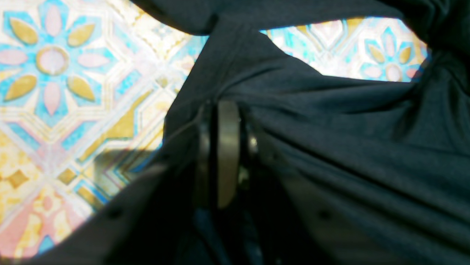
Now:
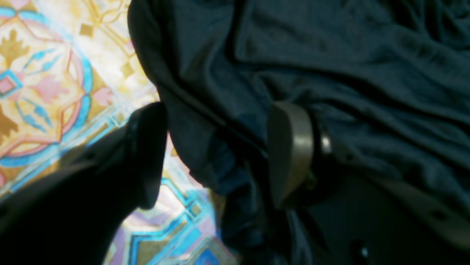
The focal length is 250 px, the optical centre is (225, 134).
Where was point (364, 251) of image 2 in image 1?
on the gripper
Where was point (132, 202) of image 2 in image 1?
on the gripper
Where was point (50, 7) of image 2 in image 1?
out of view
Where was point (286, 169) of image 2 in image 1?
on the gripper
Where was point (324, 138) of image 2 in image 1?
on the gripper
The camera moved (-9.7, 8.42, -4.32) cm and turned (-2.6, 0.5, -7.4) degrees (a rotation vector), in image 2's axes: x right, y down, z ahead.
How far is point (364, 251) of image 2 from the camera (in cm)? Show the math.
In image 1: it moves with the camera, so can't triangulate
Estimated depth ≈ 6.9 cm
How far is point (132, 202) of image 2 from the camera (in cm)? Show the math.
In image 1: it moves with the camera, so can't triangulate
Estimated depth ≈ 9.1 cm
